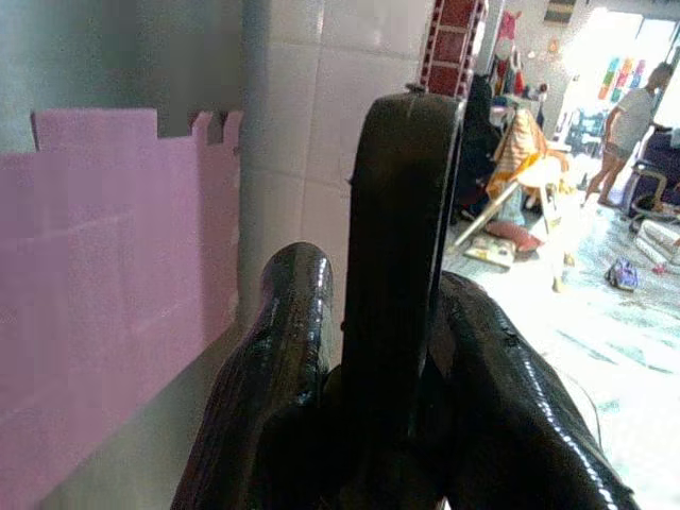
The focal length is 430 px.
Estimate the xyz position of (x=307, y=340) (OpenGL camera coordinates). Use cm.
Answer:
(-0.5, -1.3, -6.5)

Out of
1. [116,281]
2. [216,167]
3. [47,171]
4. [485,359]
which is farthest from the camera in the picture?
[216,167]

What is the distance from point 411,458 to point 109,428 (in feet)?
2.032

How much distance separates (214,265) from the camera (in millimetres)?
736

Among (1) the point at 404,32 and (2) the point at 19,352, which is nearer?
(2) the point at 19,352

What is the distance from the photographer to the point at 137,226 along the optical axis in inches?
21.24

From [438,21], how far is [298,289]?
0.744m

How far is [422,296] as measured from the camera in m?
0.061

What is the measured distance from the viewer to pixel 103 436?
55.2 cm

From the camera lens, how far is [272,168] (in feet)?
2.886

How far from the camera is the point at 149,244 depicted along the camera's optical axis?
56.7cm

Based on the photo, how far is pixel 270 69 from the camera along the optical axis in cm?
81.4

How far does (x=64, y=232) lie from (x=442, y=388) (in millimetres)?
482

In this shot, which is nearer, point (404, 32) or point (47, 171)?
point (47, 171)

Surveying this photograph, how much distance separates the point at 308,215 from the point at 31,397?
0.556 meters

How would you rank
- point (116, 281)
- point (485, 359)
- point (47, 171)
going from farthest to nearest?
point (116, 281) → point (47, 171) → point (485, 359)

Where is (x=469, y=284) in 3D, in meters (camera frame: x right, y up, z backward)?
(0.024, -0.006, -0.081)

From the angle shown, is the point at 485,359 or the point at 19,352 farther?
the point at 19,352

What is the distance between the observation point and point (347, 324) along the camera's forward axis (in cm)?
6.5

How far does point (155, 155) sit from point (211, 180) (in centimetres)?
13.6

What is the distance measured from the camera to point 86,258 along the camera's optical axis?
0.473 m

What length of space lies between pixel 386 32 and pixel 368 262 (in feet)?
2.503

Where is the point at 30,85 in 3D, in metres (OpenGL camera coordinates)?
(-0.277, 0.148, -0.384)
